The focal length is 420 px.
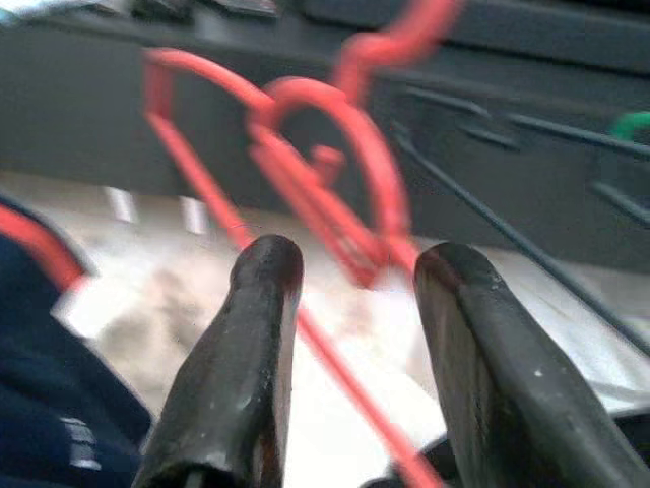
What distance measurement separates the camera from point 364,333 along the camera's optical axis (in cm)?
97.9

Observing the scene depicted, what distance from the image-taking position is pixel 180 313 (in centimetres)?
95.4

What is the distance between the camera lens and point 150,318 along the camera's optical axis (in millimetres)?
937

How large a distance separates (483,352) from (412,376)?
920mm

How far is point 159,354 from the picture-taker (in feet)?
2.903

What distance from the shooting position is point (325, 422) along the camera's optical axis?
83.1 centimetres

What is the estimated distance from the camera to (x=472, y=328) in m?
0.068

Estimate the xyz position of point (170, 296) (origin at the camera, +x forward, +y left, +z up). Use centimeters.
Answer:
(98.1, 38.1, -12.4)

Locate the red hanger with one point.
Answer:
[325,192]

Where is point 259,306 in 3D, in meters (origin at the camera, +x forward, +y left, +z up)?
(0.068, 0.012, -0.010)

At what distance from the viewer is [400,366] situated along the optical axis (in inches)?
36.83

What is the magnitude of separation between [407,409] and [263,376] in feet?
2.944

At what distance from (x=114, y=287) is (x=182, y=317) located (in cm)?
18.9

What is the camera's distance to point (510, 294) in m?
0.075
